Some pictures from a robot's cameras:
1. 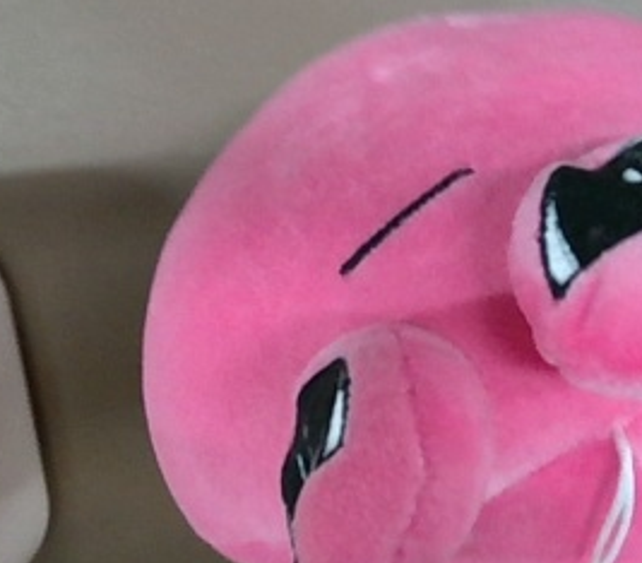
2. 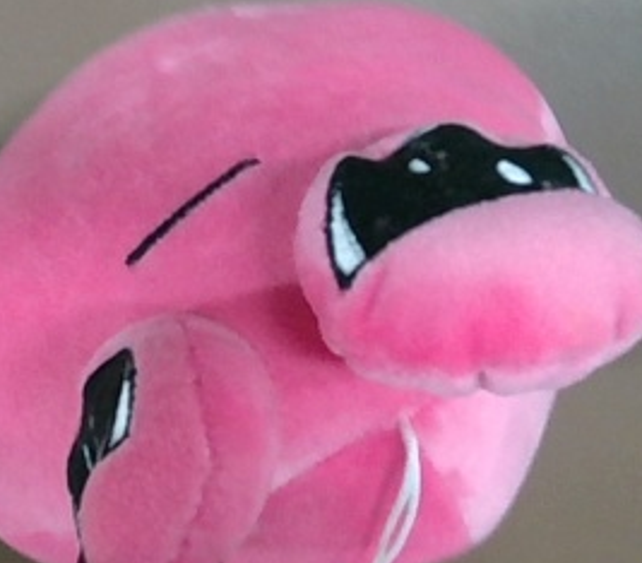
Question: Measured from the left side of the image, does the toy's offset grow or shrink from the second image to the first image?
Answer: Grow.

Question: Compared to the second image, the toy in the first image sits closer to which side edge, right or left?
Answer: Right.

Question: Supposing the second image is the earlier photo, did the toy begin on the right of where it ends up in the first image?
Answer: No.

